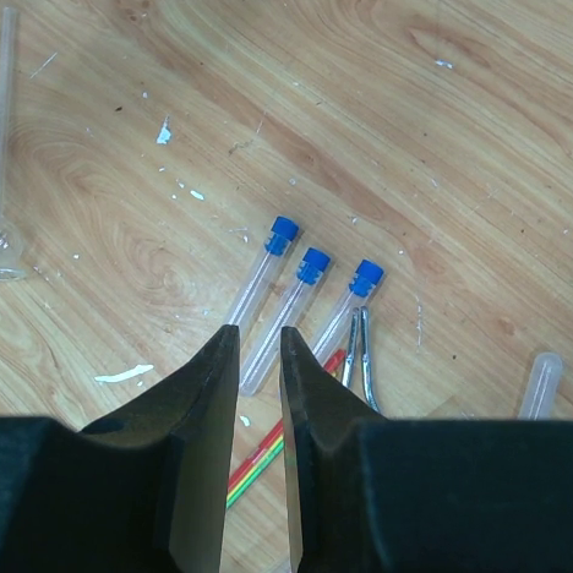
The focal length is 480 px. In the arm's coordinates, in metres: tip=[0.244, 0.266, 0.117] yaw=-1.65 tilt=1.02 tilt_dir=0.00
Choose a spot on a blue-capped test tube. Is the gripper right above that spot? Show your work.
Blue-capped test tube: pixel (369, 273)
Spot straight below the gripper: (291, 342)
Offset right in the picture ≈ 0.039 m
Offset up in the picture ≈ 0.033 m
Picture right, in the arm's axes = (cos(yaw), sin(yaw)) = (cos(-1.65), sin(-1.65)) = (-0.079, -0.997)
Picture up, in the arm's axes = (-sin(yaw), cos(yaw)) = (0.997, -0.079)
Move = offset right × picture right + offset up × picture up = 0.039 × (-0.079, -0.997) + 0.033 × (0.997, -0.079) = (0.030, -0.041) m
Target = tip + move = (0.244, 0.266) + (0.030, -0.041) = (0.274, 0.225) m
Distance to move = √(0.030² + (-0.041)²) = 0.051 m
Lined up (within 0.02 m)? 0.051 ≥ 0.02, so no
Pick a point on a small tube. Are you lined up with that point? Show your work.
Small tube: pixel (547, 365)
Spot straight below the gripper: (291, 342)
Offset right in the picture ≈ 0.123 m
Offset up in the picture ≈ -0.011 m
Picture right, in the arm's axes = (cos(yaw), sin(yaw)) = (cos(-1.65), sin(-1.65)) = (-0.079, -0.997)
Picture up, in the arm's axes = (-sin(yaw), cos(yaw)) = (0.997, -0.079)
Move = offset right × picture right + offset up × picture up = 0.123 × (-0.079, -0.997) + (-0.011) × (0.997, -0.079) = (-0.021, -0.122) m
Target = tip + move = (0.244, 0.266) + (-0.021, -0.122) = (0.223, 0.144) m
Distance to move = √((-0.021)² + (-0.122)²) = 0.124 m
Lined up (within 0.02 m)? 0.124 ≥ 0.02, so no
